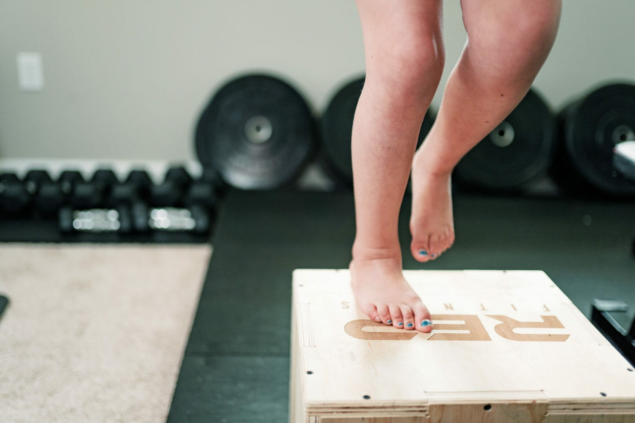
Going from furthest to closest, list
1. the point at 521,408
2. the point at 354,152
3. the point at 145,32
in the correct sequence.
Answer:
the point at 145,32, the point at 354,152, the point at 521,408

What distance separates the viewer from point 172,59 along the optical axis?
2369 mm

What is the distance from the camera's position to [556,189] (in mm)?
2531

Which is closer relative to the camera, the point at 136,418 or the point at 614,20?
the point at 136,418

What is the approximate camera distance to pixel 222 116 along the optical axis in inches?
91.2

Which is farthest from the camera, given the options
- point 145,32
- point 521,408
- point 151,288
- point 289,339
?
point 145,32

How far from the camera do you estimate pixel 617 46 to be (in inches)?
95.0

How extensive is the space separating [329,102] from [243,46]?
1.50ft

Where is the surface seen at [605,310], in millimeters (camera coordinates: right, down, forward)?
(705, 241, 1343)

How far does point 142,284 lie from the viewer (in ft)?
5.38

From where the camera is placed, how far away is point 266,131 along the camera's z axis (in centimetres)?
232

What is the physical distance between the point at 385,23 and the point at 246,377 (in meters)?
0.77

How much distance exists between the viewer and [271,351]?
127 cm

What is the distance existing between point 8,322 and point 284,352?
72cm

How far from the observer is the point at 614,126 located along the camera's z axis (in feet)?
7.32

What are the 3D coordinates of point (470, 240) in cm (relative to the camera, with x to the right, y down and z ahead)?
(52, 10, 188)

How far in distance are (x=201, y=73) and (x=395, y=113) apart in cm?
171

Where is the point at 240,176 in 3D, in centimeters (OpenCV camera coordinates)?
(-32, -15, 229)

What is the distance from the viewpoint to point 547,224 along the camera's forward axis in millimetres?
2055

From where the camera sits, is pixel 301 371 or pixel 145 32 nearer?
pixel 301 371

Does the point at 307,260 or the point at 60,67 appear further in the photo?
the point at 60,67

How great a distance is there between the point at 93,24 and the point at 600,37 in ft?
7.11

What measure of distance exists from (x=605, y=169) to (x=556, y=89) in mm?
447
